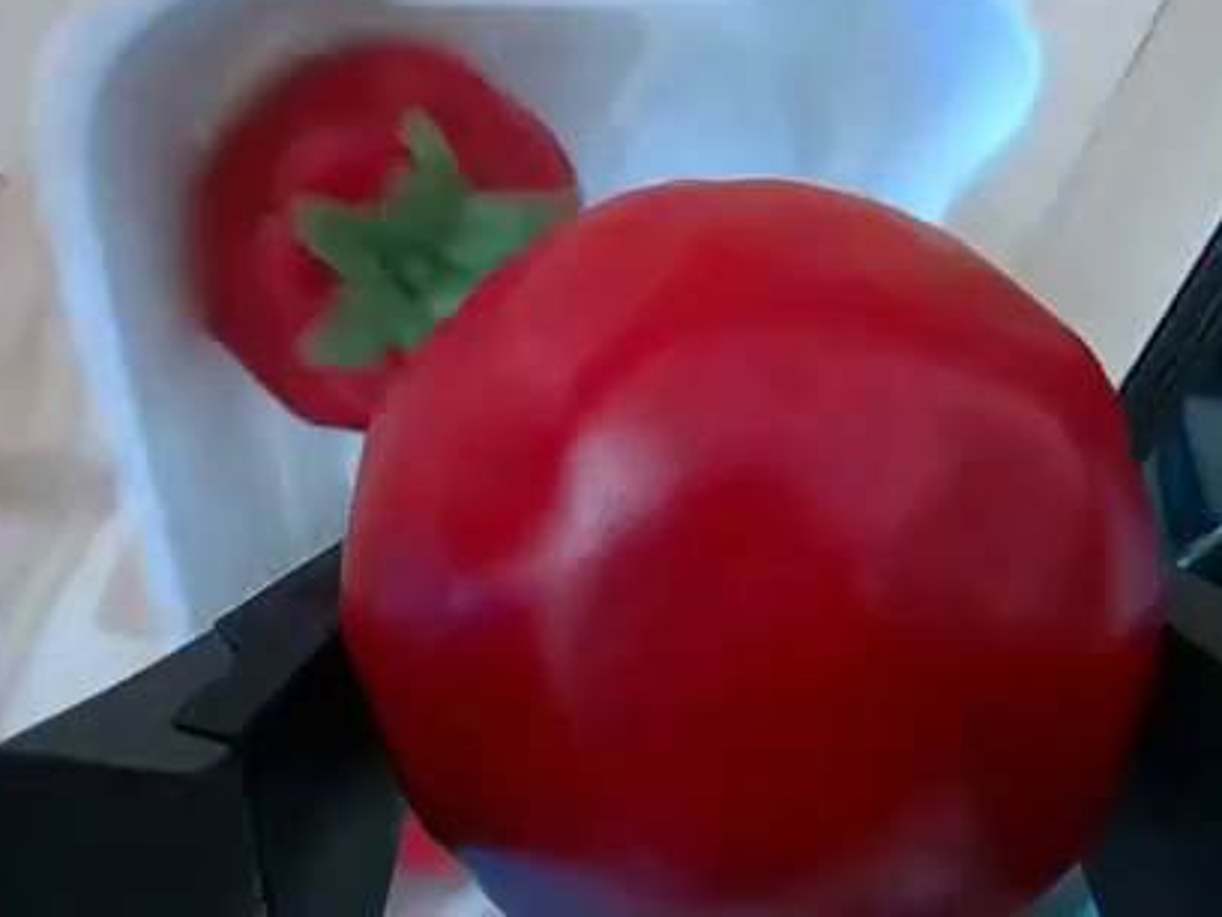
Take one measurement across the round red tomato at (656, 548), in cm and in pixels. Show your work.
True size ≈ 6.2 cm
Opposite edges: (345, 548), (1154, 548)
Size in pixels = 1154 - 345 = 809 px
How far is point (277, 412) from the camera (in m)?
0.219
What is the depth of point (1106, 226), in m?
0.249
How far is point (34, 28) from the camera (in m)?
0.182
